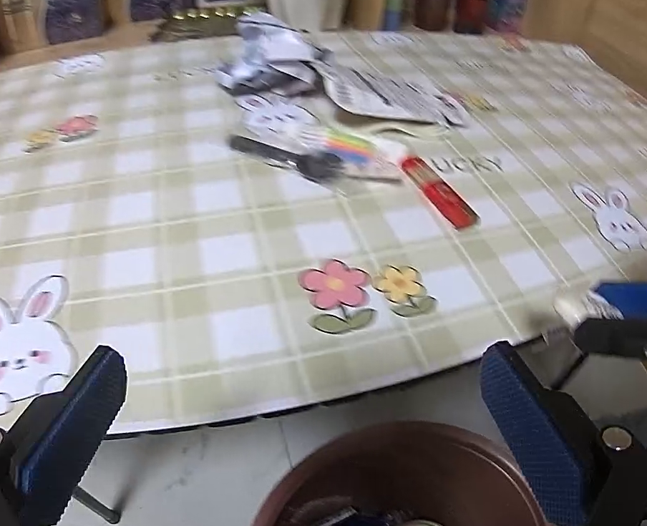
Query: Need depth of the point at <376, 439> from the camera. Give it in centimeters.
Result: The camera is 36 centimeters from the point at <376, 439>.
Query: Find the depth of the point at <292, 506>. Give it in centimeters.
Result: It's 34 centimeters away.
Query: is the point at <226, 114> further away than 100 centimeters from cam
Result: nope
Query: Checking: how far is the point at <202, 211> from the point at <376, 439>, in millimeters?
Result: ~239 millimeters
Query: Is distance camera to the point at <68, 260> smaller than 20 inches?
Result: yep
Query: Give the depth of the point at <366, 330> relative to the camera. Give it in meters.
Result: Estimated at 0.25 meters.
